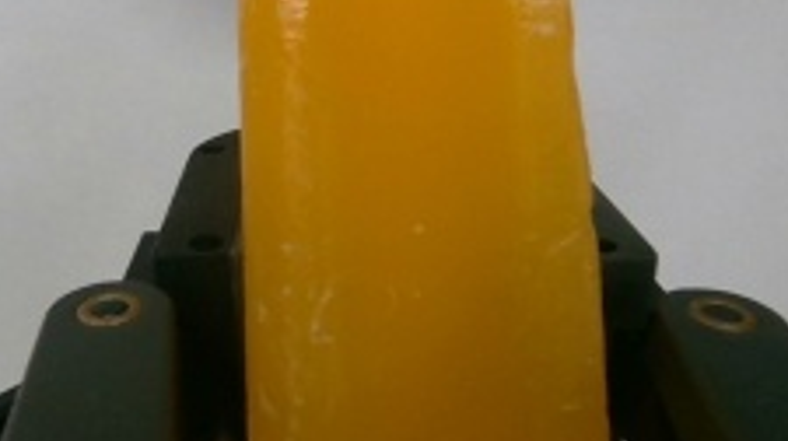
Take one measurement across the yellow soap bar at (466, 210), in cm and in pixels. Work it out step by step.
Physical size ≈ 3.4 cm
Edge pixels: (245, 218), (588, 207)
Size in pixels = √((588 - 245)² + (218 - 207)²) = 343 px
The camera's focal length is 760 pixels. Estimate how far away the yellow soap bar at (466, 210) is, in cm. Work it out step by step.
Distance from the camera = focal length · physical size / size in pixels = 760 · 3.4 / 343 = 7.5 cm
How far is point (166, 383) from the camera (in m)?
0.067
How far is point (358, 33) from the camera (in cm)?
7.6
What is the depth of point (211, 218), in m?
0.091
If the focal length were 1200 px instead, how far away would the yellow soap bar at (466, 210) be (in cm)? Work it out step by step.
Distance from the camera = focal length · physical size / size in pixels = 1200 · 3.4 / 343 = 11.9 cm
